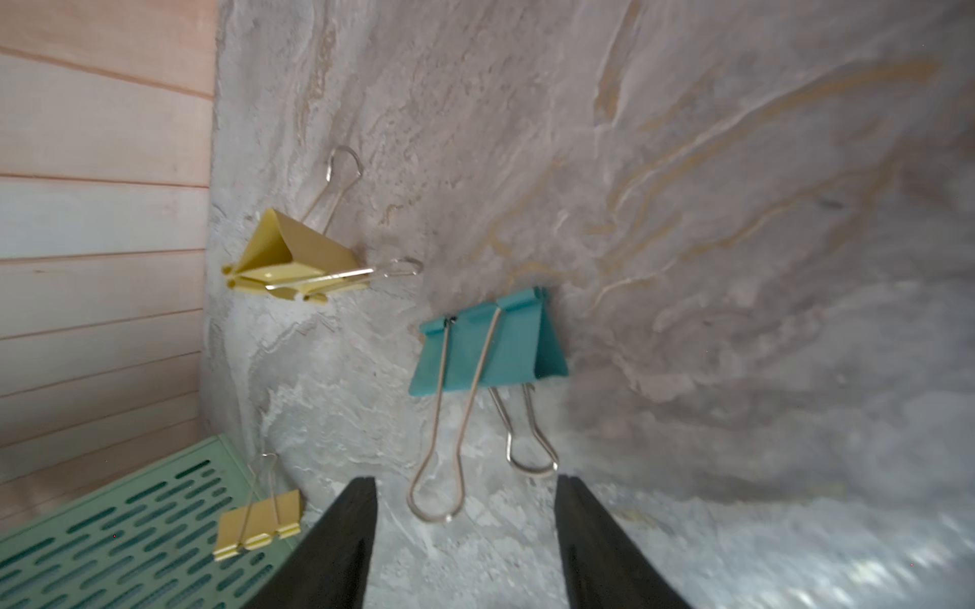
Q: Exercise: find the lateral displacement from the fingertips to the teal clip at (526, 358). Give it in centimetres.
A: Right by 1.5 centimetres
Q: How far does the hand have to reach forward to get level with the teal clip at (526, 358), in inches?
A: 0.6 inches
